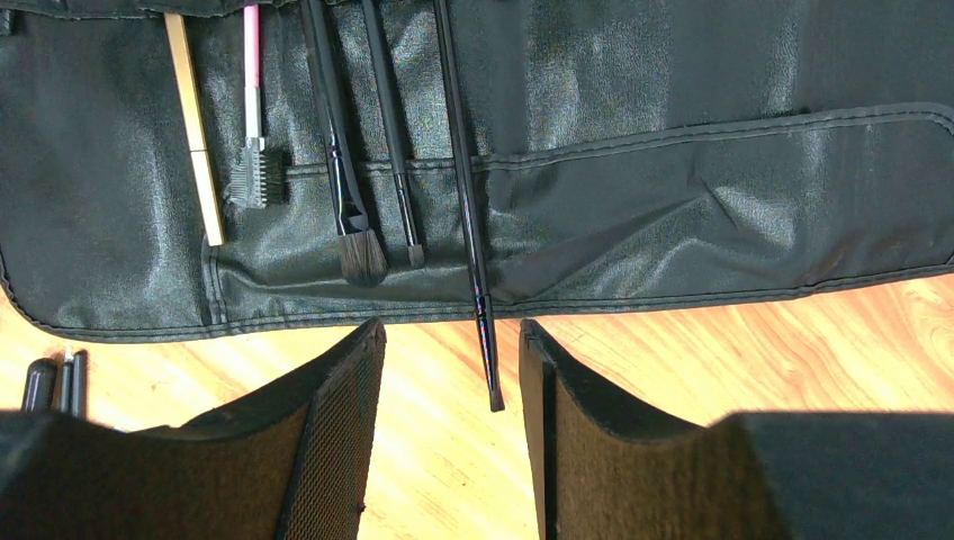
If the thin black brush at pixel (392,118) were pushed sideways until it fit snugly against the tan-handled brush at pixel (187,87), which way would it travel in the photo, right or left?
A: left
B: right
A

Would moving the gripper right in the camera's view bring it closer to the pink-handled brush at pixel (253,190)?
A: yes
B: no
B

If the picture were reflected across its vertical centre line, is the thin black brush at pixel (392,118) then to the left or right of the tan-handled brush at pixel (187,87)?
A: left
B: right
A

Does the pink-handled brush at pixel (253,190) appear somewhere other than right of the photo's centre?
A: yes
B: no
A

